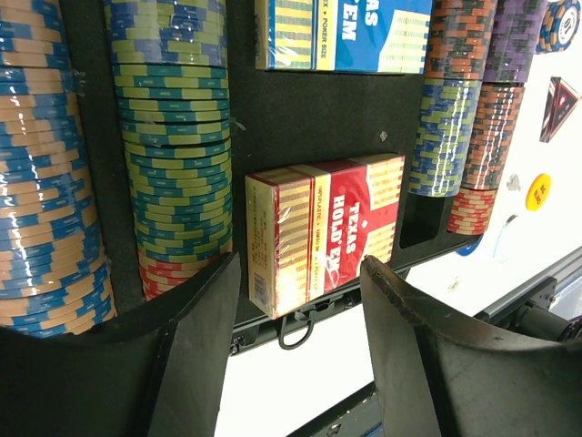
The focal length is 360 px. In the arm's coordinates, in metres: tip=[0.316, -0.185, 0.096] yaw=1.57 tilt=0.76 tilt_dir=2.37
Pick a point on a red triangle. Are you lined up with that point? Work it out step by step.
Red triangle: at (560, 104)
Spot straight below the gripper: (284, 255)
Gap right in the picture ~ 0.392 m
Gap up in the picture ~ 0.052 m
Picture right, in the arm's axes = (cos(yaw), sin(yaw)) = (cos(1.57), sin(1.57)) = (0.001, 1.000)
Picture up, in the arm's axes = (-sin(yaw), cos(yaw)) = (-1.000, 0.001)
Move = gap right * picture right + gap up * picture up = 0.392 * (0.001, 1.000) + 0.052 * (-1.000, 0.001) = (-0.052, 0.392) m
New position = tip + move = (0.316, -0.185) + (-0.052, 0.392) = (0.264, 0.207) m
Length of the move = sqrt((-0.052)**2 + 0.392**2) = 0.395 m
Lined up (within 0.02 m)? 0.395 >= 0.02, so no
